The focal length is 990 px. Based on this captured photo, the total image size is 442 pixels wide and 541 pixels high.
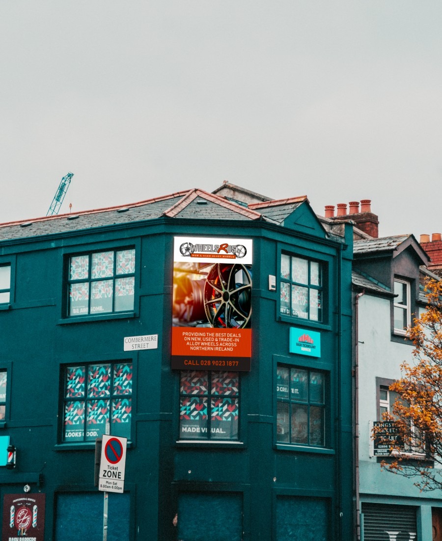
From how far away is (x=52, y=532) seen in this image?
27.3 meters

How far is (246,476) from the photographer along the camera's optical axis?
26281 mm

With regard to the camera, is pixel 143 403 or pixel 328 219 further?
pixel 328 219

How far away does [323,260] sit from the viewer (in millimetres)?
29734

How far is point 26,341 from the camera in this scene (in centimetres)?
2906

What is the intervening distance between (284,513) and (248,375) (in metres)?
3.93

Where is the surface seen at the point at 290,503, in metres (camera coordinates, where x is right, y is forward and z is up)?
(1.93, 27.39, -6.41)

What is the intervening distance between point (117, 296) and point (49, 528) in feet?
21.8

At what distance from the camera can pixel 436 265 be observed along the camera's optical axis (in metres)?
39.6

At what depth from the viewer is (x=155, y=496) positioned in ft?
84.3

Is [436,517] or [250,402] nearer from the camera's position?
[250,402]

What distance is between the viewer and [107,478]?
1870 centimetres

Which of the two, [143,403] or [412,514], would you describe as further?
[412,514]

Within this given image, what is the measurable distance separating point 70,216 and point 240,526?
11.4m

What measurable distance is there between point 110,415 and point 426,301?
11884 millimetres

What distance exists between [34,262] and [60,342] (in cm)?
275

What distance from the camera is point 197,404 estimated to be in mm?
26688

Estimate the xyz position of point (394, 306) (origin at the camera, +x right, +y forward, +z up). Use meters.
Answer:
(5.58, 32.06, -1.15)

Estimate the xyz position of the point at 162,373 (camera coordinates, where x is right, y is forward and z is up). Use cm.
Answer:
(-155, 2633, -271)

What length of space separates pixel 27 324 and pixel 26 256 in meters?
2.07

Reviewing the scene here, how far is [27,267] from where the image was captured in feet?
97.4
